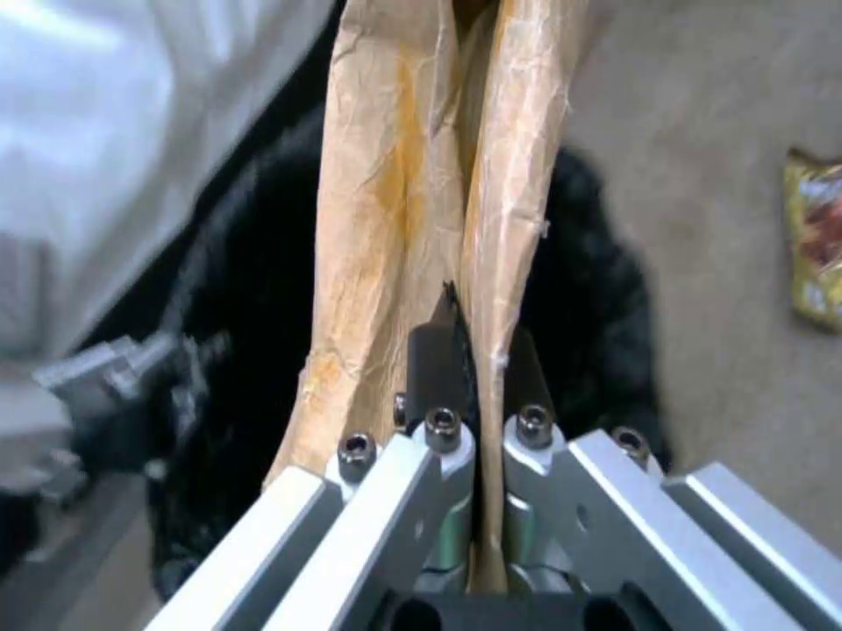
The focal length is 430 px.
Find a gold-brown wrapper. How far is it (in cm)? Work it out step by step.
Pixel: (811, 180)
Edge pixels: (813, 157), (813, 319)
Span in the image = 319 - 157 = 162 px
Physical span ≈ 18.1 cm
Depth = focal length × physical span / span in the image = 430 × 18.1 / 162 = 48.0 cm
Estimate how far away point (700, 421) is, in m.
0.45
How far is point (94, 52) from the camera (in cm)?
40.0
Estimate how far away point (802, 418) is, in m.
0.42
